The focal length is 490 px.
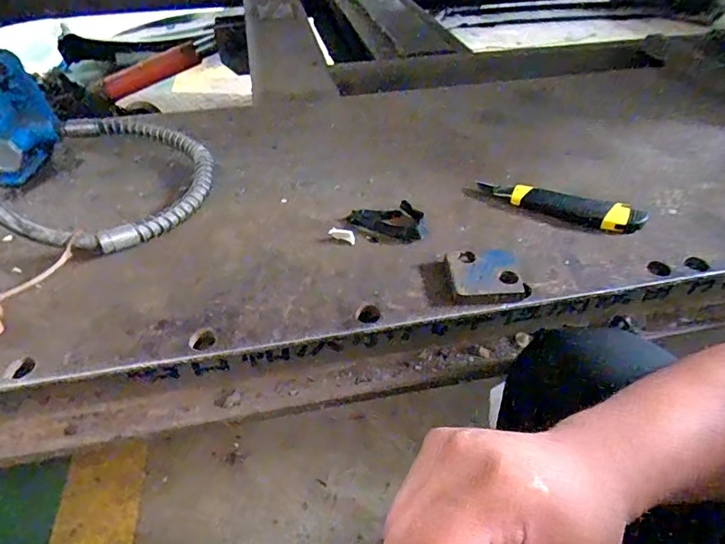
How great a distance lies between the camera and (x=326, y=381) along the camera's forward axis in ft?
1.727

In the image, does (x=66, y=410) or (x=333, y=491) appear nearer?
(x=66, y=410)

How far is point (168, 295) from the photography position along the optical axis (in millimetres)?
475

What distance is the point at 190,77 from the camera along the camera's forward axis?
2231 mm

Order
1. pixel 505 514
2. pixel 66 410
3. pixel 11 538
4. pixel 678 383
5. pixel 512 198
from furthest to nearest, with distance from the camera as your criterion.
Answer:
1. pixel 11 538
2. pixel 512 198
3. pixel 66 410
4. pixel 678 383
5. pixel 505 514

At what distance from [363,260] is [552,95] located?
0.339m

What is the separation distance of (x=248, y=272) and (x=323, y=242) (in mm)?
86

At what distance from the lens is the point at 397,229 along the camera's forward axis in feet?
1.752

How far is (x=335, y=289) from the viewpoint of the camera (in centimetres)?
47.8

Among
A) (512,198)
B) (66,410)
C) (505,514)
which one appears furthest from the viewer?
(512,198)

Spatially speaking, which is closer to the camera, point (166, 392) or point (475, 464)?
point (475, 464)

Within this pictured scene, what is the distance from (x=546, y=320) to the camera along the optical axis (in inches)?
21.89

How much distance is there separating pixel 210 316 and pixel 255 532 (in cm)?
50.6

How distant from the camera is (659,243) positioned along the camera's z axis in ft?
1.703

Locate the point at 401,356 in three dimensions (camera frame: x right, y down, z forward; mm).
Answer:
(43, 92, 537)

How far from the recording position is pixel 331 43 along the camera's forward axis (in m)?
1.361

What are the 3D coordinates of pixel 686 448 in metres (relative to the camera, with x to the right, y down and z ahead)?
(0.175, 0.096, 0.266)

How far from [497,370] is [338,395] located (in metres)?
0.176

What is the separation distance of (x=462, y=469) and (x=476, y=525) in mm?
24

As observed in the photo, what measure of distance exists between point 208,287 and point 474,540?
14.42 inches

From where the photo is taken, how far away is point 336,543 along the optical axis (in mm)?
772

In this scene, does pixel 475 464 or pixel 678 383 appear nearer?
pixel 475 464

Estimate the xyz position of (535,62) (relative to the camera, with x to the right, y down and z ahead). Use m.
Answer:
(0.196, -0.237, 0.555)
